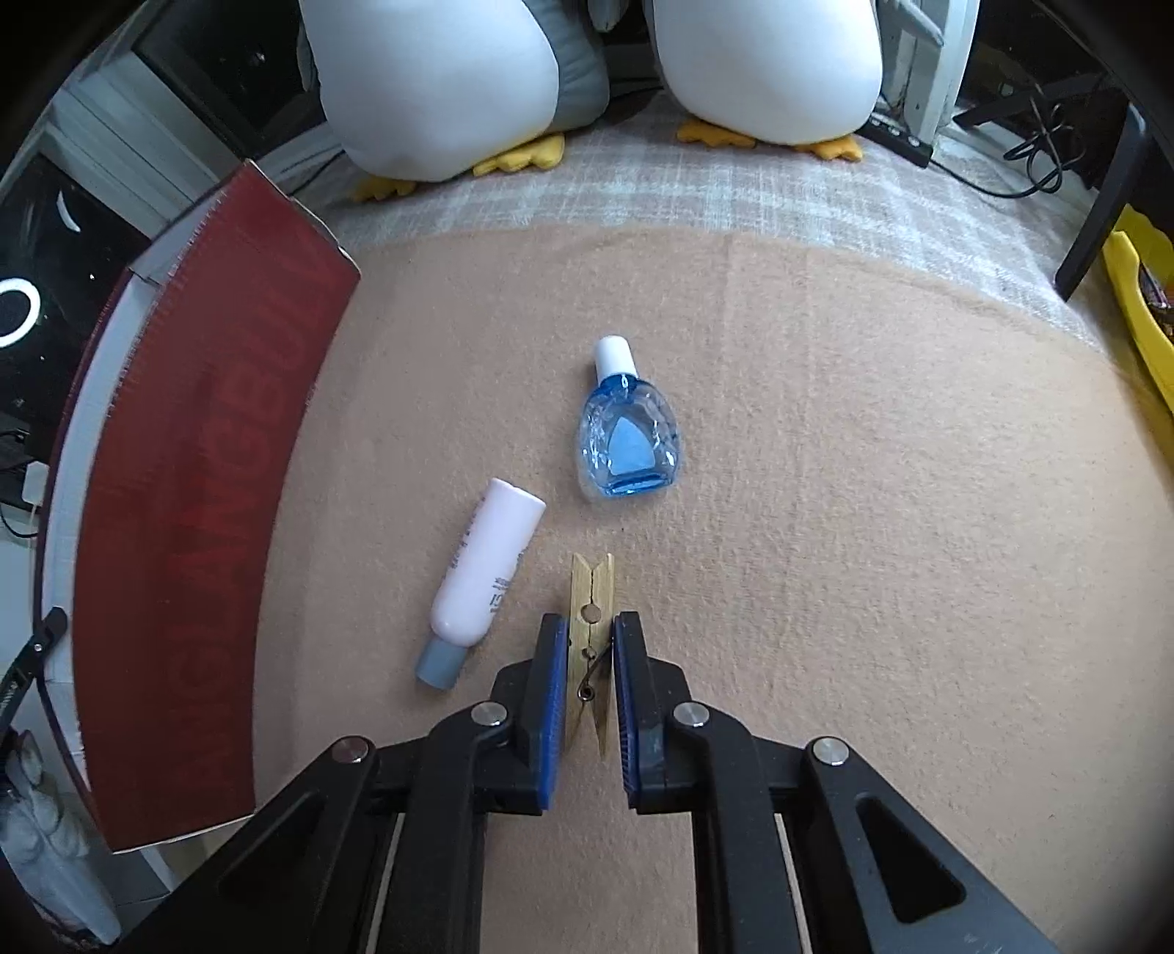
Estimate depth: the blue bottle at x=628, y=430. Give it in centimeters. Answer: About 14.2 centimeters from the camera.
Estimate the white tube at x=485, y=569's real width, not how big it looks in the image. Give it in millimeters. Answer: My estimate is 20 millimeters.
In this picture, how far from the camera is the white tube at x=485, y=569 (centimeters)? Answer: The white tube at x=485, y=569 sits about 13.3 centimeters away.
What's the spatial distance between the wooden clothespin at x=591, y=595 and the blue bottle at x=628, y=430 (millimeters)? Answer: 53 millimeters or so.
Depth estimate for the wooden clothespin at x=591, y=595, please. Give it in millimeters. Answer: Somewhere near 123 millimeters.
